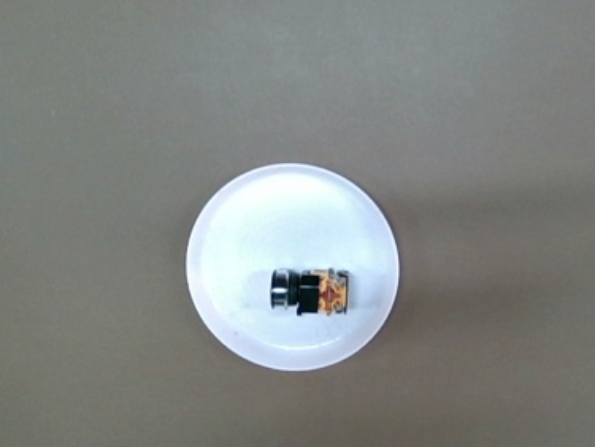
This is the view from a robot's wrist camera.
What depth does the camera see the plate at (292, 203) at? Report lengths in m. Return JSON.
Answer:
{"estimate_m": 0.533}
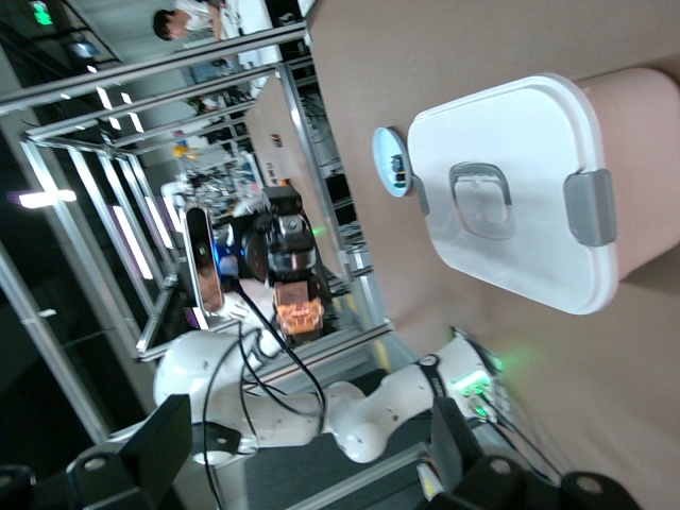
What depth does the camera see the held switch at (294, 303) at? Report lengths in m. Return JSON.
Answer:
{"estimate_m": 0.354}
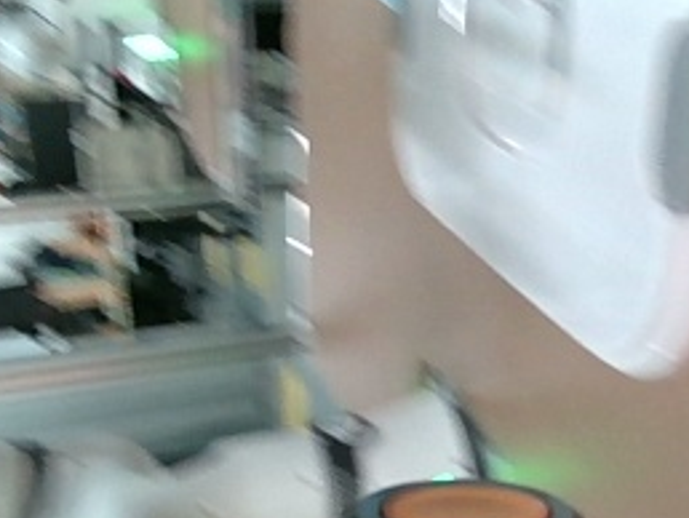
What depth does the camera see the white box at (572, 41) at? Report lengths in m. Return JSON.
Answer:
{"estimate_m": 0.427}
